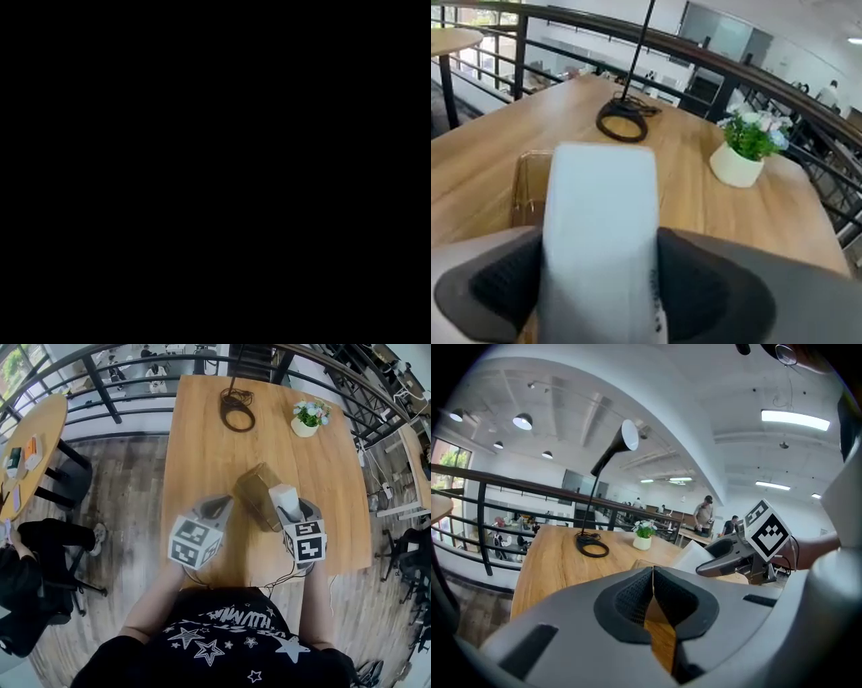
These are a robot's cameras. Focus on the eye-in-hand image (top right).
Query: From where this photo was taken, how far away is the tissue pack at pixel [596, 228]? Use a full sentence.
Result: The distance from the camera to the tissue pack at pixel [596, 228] is 8.8 cm.
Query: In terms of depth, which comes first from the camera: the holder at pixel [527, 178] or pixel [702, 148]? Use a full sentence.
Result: Of the holder at pixel [527, 178] and pixel [702, 148], the camera is closer to the holder at pixel [527, 178].
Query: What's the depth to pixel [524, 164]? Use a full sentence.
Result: The camera is separated from pixel [524, 164] by 21.9 cm.
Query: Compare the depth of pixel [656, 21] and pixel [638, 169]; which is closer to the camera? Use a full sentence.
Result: Between pixel [656, 21] and pixel [638, 169], the one closer to the camera is pixel [638, 169].
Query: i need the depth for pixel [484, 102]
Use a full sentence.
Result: The range from the camera to pixel [484, 102] is 134.7 cm.
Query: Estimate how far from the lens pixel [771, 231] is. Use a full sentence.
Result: As far as I can tell, pixel [771, 231] is 44.3 cm from the camera.
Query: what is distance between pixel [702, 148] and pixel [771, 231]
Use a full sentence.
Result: Measured point to point, pixel [702, 148] and pixel [771, 231] are 29.0 cm apart.
